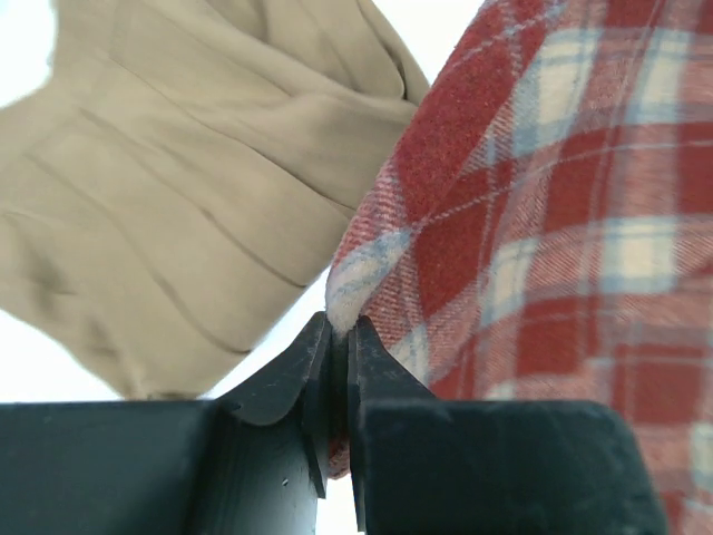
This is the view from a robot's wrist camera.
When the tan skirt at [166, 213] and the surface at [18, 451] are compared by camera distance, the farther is the tan skirt at [166, 213].
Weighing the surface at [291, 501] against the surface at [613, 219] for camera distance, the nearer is the surface at [291, 501].
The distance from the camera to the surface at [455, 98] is 12.8 cm.
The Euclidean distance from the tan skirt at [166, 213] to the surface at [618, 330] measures 25.1 cm.
